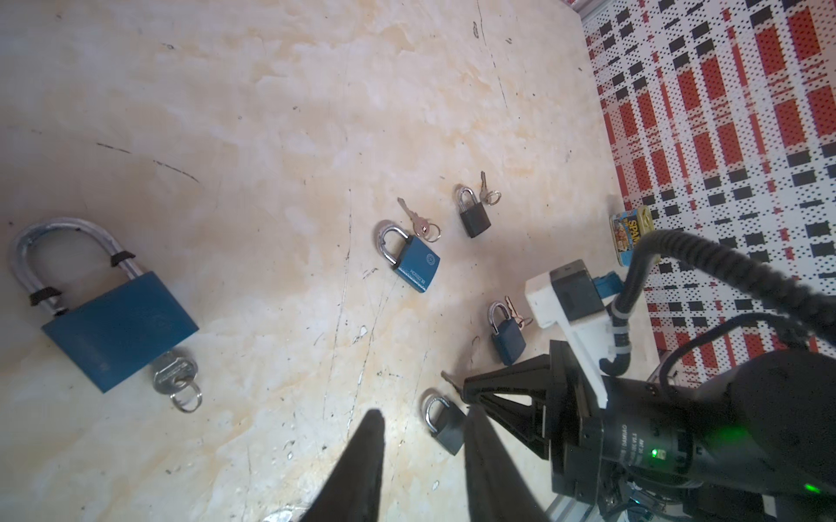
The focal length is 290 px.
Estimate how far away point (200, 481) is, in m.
0.166
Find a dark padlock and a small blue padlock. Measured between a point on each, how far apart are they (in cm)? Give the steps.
Dark padlock: at (474, 216), depth ≈ 32.0 cm
Small blue padlock: at (416, 263), depth ≈ 26.1 cm
Difference in the image plane ≈ 7.8 cm
Depth difference = 32.0 - 26.1 = 5.9 cm
Distance = √(difference in the image plane² + depth difference²) = √(7.8² + 5.9²) = 9.8 cm
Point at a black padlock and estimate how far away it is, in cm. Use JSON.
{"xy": [448, 426], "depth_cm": 26.0}
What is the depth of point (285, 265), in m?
0.210
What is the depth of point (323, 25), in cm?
25.6
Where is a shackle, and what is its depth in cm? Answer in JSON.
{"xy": [117, 252], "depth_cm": 15.7}
